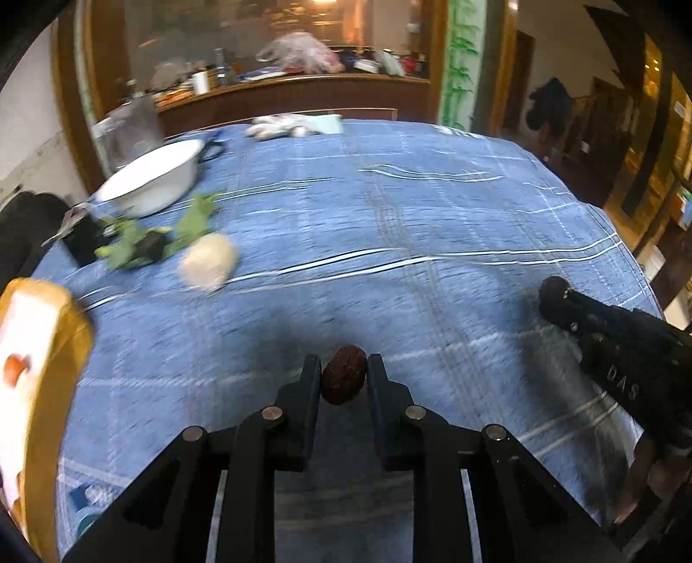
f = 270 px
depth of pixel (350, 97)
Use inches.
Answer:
Pixel (350, 97) sits about 24.7 inches away.
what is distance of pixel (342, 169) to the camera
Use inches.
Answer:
The depth is 11.6 inches.
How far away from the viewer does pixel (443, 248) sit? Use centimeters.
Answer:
About 21.1 centimeters from the camera.
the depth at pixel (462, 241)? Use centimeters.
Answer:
Depth: 21.9 centimeters.
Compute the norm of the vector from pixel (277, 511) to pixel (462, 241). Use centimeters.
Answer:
24.1 centimeters or so.
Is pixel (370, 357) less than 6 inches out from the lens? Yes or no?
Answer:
yes
